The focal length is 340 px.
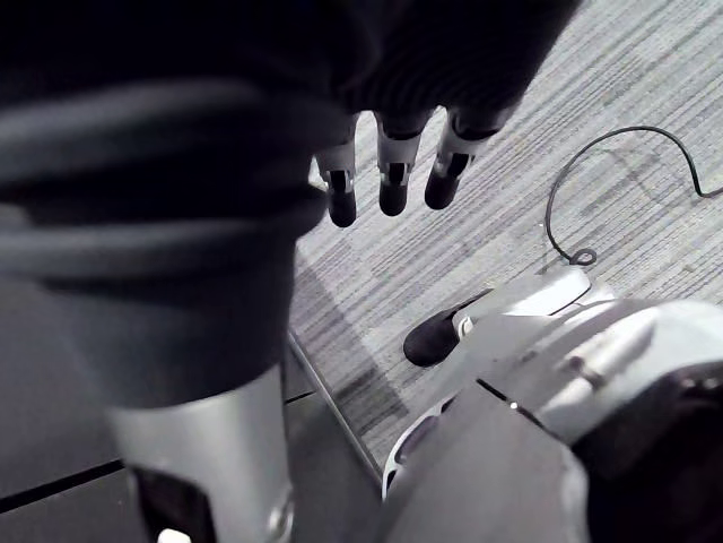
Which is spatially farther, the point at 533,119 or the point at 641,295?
the point at 533,119

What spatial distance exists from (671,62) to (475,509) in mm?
759

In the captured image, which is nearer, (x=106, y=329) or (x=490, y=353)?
(x=106, y=329)

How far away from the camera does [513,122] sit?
1.903 ft

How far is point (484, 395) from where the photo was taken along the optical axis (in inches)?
5.28

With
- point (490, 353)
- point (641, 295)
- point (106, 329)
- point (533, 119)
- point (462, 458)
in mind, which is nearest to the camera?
point (106, 329)

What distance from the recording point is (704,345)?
106 mm

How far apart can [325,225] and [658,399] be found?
58.1 centimetres

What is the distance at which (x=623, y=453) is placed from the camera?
0.10 meters

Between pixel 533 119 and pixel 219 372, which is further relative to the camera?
pixel 533 119

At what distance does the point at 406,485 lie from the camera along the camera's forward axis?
12.7 centimetres

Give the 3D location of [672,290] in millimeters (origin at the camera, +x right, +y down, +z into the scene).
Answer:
(481, 9, 506)

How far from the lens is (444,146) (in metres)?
0.16

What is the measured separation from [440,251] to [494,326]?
35.8cm

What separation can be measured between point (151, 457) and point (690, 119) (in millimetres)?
773

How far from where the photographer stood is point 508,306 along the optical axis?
30.5 centimetres

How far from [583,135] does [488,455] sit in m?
0.62

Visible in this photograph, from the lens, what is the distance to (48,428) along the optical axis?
13.1 centimetres

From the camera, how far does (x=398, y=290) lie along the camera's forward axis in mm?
600

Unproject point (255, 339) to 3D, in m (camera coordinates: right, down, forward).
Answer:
(-0.020, 0.012, 0.071)

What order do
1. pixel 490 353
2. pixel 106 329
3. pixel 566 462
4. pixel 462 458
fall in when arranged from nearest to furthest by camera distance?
1. pixel 106 329
2. pixel 566 462
3. pixel 462 458
4. pixel 490 353

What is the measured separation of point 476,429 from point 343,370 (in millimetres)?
499

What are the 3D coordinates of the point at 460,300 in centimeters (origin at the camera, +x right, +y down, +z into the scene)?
(18.4, 2.7, 57.4)
